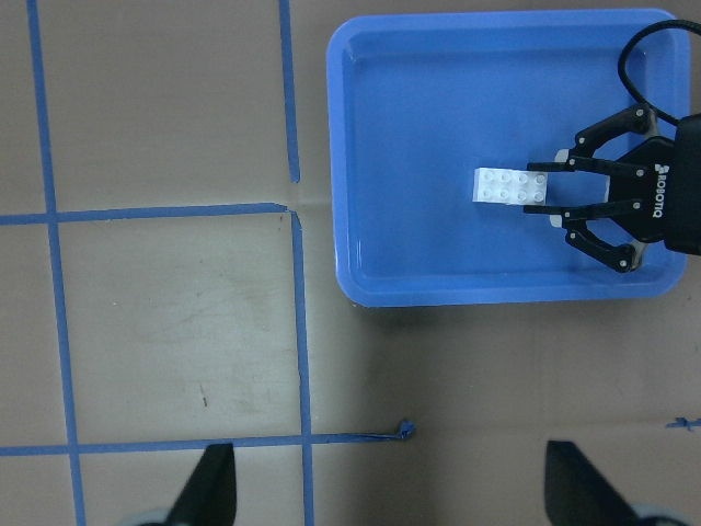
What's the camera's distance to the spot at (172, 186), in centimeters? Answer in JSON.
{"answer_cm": 50}

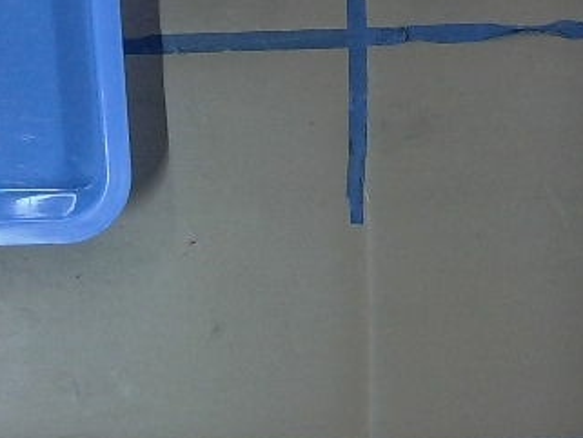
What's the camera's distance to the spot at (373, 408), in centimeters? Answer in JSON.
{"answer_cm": 49}

